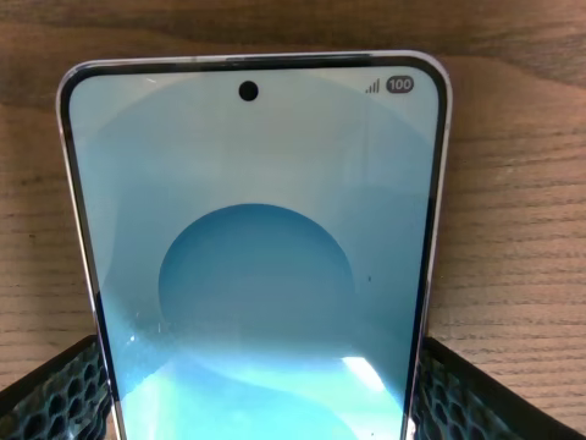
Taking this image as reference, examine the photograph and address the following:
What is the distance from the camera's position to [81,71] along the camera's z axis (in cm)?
7.1

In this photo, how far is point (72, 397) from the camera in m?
0.078

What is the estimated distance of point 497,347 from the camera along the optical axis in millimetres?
99

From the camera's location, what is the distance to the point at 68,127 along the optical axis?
0.069 meters

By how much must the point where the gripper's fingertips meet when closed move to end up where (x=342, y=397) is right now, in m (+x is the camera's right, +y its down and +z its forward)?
(0.021, 0.006, -0.005)

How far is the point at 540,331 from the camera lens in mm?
99

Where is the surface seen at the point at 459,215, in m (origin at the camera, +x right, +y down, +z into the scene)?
(0.035, -0.001, 0.088)

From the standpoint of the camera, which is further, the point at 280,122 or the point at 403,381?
the point at 403,381

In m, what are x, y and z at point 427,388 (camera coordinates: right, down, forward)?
(0.028, 0.036, 0.086)

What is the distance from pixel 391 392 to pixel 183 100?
0.076 meters

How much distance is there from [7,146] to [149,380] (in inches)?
2.30

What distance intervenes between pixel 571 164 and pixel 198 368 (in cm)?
8.9

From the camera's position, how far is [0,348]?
9.1cm

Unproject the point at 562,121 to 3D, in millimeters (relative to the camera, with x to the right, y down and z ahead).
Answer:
(53, -19, 83)

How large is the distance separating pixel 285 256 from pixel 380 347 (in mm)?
30

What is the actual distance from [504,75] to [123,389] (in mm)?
103

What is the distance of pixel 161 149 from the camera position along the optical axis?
0.070m

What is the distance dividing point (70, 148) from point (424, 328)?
0.084m

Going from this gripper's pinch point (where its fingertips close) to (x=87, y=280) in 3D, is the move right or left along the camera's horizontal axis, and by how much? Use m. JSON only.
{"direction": "left", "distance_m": 0.037}

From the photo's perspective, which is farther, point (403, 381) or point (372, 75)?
point (403, 381)

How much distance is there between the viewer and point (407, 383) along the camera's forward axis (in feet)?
0.300

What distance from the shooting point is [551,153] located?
8.5 centimetres

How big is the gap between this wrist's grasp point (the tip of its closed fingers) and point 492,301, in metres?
0.057

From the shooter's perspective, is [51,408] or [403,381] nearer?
[51,408]
